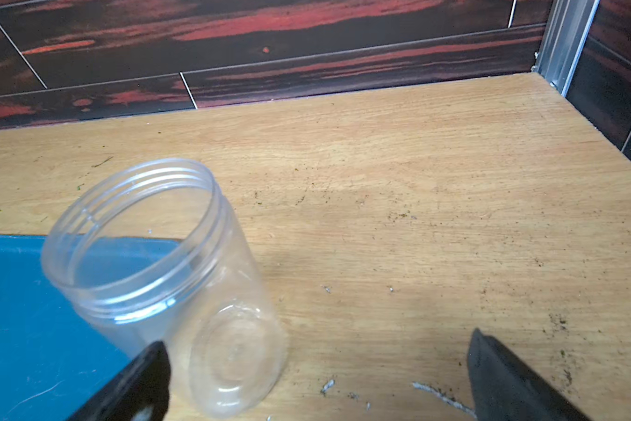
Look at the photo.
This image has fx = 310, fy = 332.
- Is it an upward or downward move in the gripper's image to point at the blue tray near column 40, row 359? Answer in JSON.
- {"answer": "down"}
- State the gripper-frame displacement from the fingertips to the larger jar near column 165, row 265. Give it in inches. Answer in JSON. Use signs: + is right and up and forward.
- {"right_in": -2.0, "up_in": 0.7, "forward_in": 0.7}
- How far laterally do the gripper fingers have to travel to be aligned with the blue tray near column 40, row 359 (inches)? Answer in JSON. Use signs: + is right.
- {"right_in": -7.2}
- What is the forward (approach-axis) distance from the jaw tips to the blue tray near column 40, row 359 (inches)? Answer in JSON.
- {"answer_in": 2.8}
